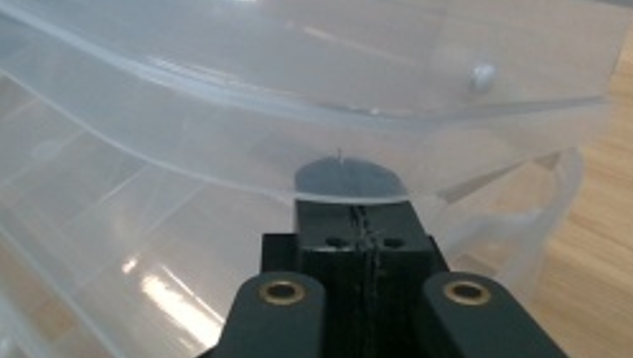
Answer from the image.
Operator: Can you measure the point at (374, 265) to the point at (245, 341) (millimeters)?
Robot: 27 mm
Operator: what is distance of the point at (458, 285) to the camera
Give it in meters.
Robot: 0.076 m
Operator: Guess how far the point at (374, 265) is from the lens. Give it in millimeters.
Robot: 83 mm
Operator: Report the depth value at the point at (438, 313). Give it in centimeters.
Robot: 7.0 cm
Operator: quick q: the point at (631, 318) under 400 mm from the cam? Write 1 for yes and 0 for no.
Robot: 1
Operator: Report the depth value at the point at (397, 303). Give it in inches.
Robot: 3.3 in
